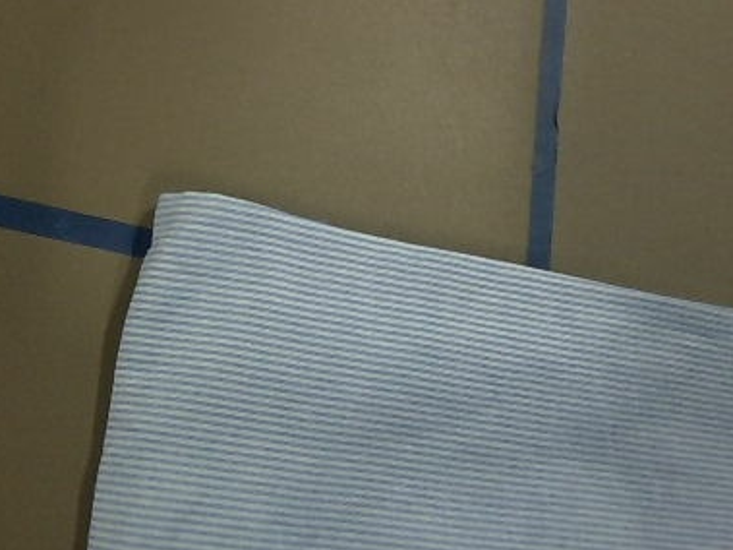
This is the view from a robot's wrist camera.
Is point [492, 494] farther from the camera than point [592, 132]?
nope

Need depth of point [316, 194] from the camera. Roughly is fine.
302 millimeters

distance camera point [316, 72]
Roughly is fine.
310 millimeters

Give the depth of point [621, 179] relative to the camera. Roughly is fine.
347 millimeters

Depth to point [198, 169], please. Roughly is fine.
289 millimeters

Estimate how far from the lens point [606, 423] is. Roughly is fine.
315 millimeters

